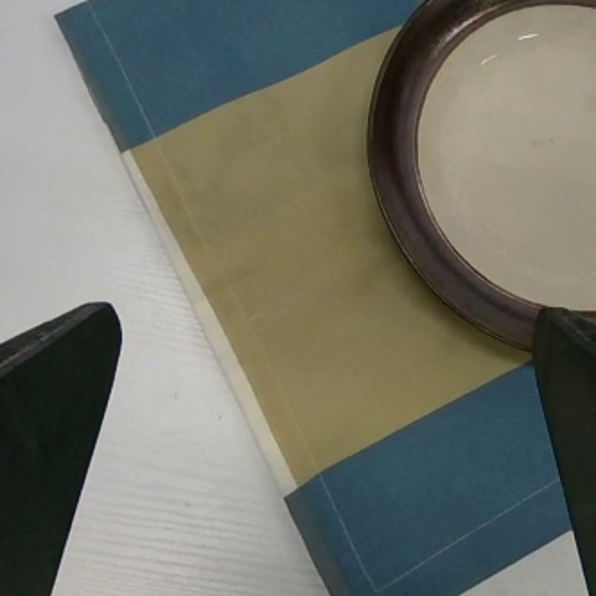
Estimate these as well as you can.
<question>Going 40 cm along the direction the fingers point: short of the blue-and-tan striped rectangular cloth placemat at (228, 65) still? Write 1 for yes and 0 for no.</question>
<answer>0</answer>
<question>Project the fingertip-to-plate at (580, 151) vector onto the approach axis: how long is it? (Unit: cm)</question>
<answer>19.5 cm</answer>
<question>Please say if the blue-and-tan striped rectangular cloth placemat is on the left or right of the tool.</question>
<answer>left</answer>
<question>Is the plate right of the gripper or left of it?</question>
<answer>right</answer>
